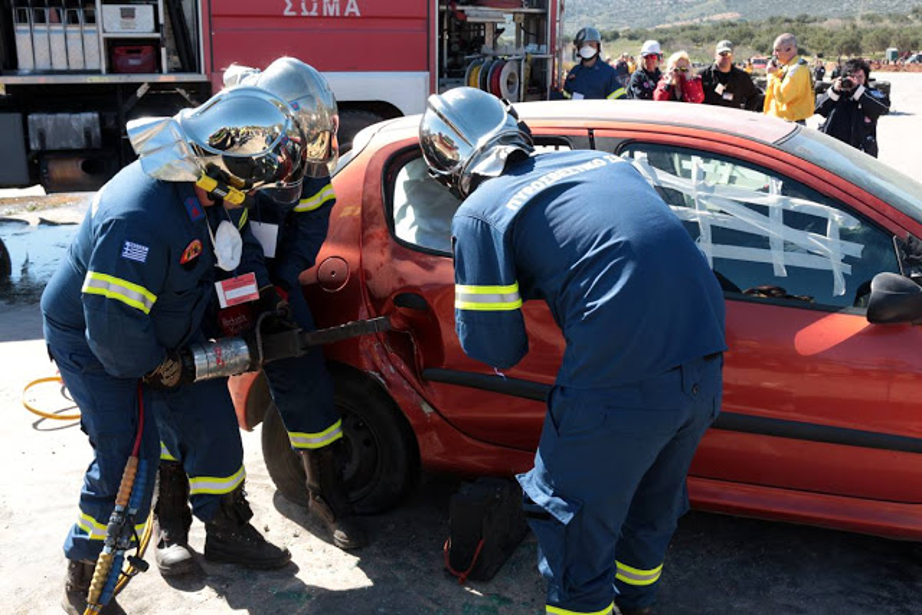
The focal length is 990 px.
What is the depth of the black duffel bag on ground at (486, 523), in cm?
324.8
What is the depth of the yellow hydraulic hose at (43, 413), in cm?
457.0
